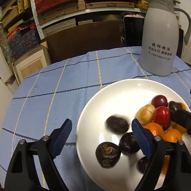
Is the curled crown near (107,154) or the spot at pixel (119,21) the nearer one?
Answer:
the curled crown near (107,154)
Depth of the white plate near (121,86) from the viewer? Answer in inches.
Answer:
8.4 inches
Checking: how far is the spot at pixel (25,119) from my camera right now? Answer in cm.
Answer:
23.0 centimetres
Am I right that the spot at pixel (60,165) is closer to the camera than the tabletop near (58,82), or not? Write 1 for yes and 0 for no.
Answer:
1
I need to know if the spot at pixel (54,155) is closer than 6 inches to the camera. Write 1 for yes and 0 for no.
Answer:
1
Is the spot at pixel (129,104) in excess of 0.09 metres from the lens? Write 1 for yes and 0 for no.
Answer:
1
